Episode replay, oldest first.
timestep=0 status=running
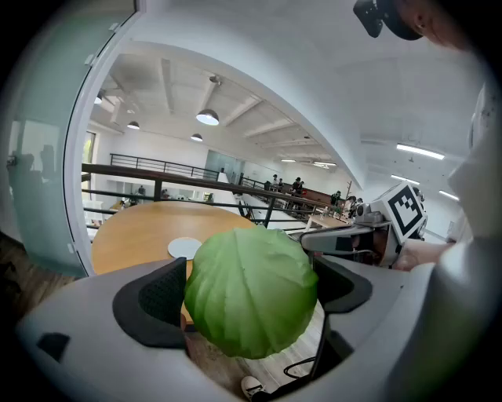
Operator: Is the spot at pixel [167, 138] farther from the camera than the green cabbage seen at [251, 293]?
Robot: yes
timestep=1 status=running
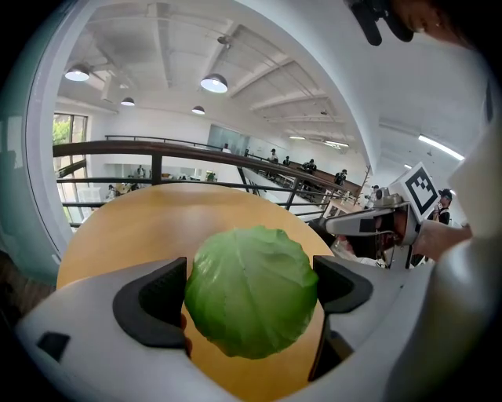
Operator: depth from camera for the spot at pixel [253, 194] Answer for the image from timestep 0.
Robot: roughly 1.42 metres
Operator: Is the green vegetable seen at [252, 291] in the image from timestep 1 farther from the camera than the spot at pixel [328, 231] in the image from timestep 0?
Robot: no
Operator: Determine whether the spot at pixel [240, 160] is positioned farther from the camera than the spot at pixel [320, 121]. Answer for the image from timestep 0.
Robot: yes
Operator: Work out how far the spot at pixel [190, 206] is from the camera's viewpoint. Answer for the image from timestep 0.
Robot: roughly 0.96 metres
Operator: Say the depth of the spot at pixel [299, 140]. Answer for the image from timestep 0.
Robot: roughly 5.00 metres
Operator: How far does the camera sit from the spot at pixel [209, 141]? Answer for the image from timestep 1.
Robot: roughly 5.66 metres
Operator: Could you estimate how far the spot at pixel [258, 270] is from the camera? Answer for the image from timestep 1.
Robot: roughly 0.07 metres
